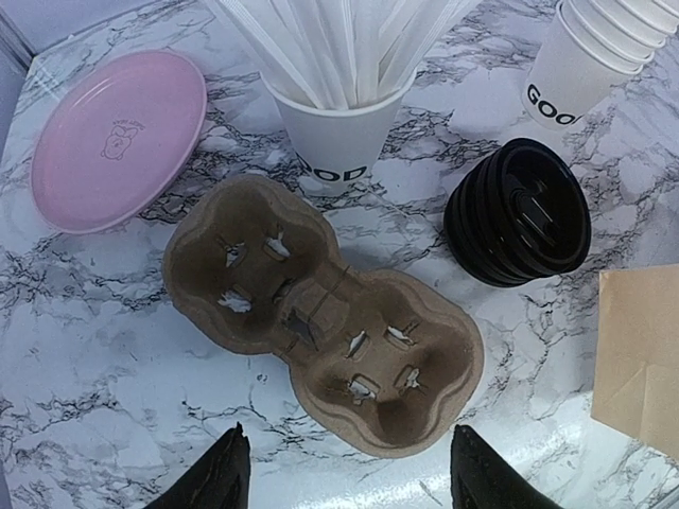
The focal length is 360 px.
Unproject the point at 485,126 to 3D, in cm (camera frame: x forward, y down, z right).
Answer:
(29.6, -12.4, 12.7)

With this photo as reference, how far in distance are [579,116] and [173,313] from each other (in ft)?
1.29

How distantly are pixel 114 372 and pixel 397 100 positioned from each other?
28.2cm

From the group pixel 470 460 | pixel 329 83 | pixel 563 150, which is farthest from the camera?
pixel 563 150

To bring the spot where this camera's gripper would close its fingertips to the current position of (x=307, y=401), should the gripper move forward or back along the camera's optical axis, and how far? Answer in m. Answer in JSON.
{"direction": "forward", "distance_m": 0.103}

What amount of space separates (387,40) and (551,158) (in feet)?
0.48

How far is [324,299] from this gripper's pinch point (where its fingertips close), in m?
0.12

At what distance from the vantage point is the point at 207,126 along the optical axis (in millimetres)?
290

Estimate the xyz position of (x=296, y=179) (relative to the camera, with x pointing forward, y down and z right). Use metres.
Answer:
(0.278, -0.065, -0.040)

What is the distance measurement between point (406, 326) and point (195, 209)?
0.527 feet

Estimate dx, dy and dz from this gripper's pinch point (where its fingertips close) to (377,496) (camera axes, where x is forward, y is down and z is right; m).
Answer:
(0.127, 0.117, 0.021)

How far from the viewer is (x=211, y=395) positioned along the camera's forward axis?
0.24 meters

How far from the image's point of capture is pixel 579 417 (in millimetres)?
234

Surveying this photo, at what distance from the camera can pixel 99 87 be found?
0.939 ft

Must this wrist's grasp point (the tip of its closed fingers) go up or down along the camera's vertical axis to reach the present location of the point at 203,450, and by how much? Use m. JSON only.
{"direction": "down", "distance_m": 0.086}

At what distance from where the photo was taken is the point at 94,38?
0.33 m

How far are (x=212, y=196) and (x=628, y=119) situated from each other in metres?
0.45

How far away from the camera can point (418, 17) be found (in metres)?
0.11

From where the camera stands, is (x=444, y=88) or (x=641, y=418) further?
(x=444, y=88)

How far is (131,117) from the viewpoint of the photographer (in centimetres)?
28.6

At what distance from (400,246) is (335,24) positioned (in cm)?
18.1

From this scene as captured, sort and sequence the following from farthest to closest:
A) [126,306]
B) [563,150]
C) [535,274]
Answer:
[563,150], [126,306], [535,274]

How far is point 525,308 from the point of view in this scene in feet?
0.84

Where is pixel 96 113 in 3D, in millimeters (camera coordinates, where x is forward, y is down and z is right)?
(286, -153, -259)

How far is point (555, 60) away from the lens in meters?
0.23

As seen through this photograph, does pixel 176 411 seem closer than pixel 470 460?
No

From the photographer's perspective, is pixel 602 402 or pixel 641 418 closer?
pixel 641 418
